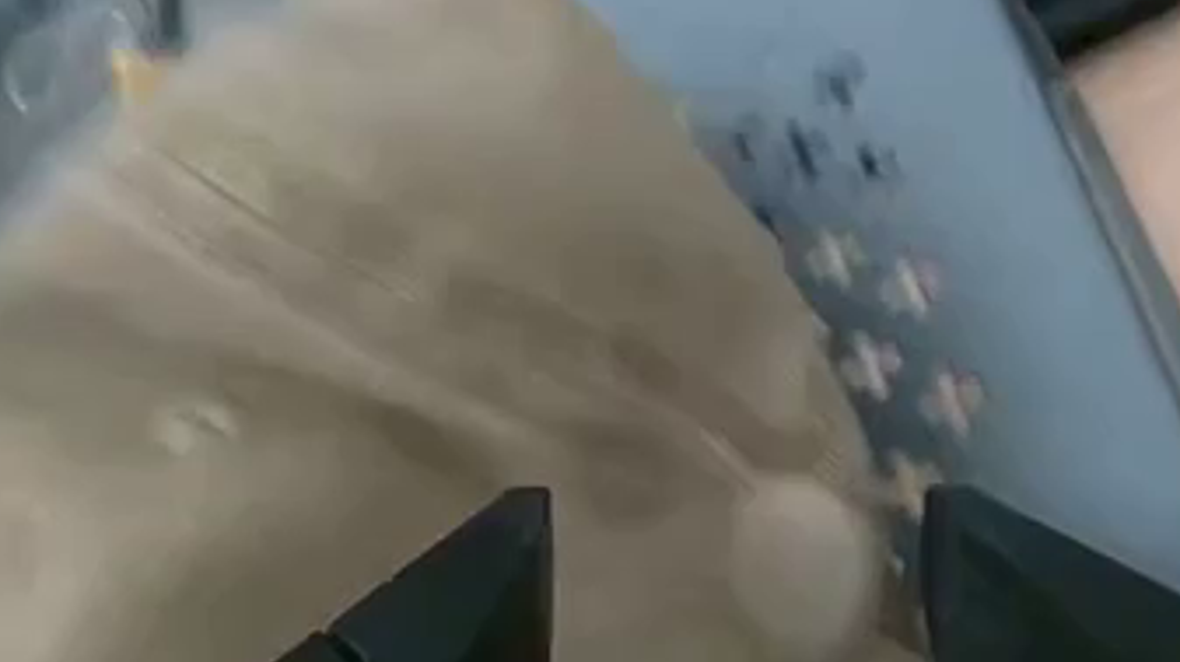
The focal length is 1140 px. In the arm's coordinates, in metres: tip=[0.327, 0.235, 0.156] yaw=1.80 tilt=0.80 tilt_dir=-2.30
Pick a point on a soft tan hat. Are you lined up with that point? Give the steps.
Soft tan hat: pixel (372, 387)
Spot straight below the gripper: (853, 550)
Error right in the picture ~ -0.044 m
Error up in the picture ~ 0.018 m
Picture right, in the arm's axes = (cos(yaw), sin(yaw)) = (cos(1.80), sin(1.80)) = (-0.227, 0.974)
Picture up, in the arm's axes = (-sin(yaw), cos(yaw)) = (-0.974, -0.227)
Move = error right * picture right + error up * picture up = -0.044 * (-0.227, 0.974) + 0.018 * (-0.974, -0.227) = (-0.008, -0.047) m
New position = tip + move = (0.327, 0.235) + (-0.008, -0.047) = (0.319, 0.188) m
Length of the move = sqrt((-0.008)**2 + (-0.047)**2) = 0.048 m
Lined up (within 0.02 m)? 0.048 >= 0.02, so no
